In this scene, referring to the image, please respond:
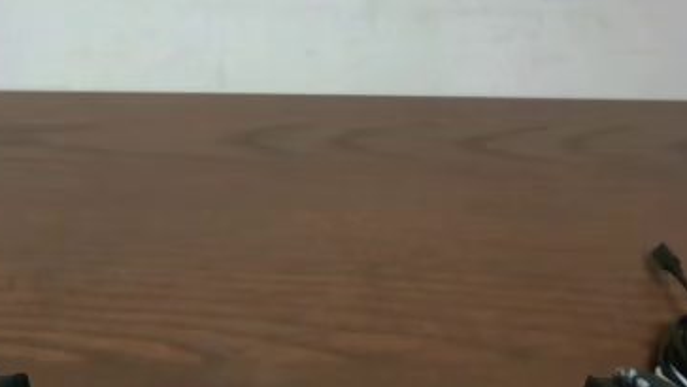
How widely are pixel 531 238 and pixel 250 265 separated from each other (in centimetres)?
19.2

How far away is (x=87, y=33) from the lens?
569 mm

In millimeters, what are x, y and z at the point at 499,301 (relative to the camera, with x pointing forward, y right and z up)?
(371, 92, -64)

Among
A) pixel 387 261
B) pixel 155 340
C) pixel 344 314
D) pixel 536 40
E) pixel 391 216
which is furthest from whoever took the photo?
pixel 536 40

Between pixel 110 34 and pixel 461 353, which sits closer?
pixel 461 353

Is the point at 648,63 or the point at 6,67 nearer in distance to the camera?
the point at 6,67

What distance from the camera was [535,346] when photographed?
0.34 m

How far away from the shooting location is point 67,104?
565 millimetres

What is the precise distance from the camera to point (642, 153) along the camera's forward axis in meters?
0.55

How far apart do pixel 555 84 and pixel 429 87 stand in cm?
13.0

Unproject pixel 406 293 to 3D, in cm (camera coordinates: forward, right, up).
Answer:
(37.0, 3.7, -6.0)

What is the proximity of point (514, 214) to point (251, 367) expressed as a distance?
0.23 meters

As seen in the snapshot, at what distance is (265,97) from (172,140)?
0.404ft

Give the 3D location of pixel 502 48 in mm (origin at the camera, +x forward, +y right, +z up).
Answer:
(612, 156, 143)

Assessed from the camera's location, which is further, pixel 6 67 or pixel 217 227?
pixel 6 67

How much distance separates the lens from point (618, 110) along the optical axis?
627 millimetres

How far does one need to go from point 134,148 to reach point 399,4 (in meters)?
0.28

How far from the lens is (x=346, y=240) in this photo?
0.41m

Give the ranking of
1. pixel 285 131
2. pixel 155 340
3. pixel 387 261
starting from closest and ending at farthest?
pixel 155 340 → pixel 387 261 → pixel 285 131

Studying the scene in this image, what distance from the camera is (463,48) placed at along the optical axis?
0.61 meters

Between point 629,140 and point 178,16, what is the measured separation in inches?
16.97

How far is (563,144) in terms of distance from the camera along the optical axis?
21.78 inches

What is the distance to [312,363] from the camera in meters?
0.32
